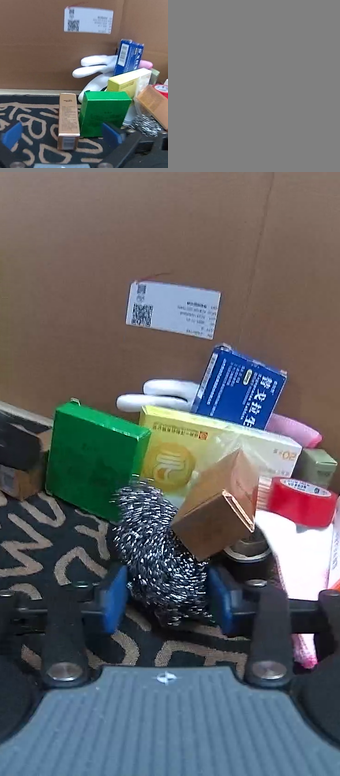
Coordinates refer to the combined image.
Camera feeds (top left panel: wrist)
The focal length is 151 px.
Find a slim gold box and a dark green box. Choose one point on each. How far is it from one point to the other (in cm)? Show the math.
Slim gold box: pixel (69, 119), depth ≈ 18.2 cm
Dark green box: pixel (104, 113), depth ≈ 17.8 cm
Offset across the image ≈ 4.4 cm
Depth offset = 18.2 − 17.8 = 0.4 cm
Straight-line distance = √(offset across the image² + depth offset²) = √(4.4² + 0.4²) = 4.4 cm
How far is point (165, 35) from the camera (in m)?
0.244
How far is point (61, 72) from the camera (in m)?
0.273
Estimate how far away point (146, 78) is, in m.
0.243
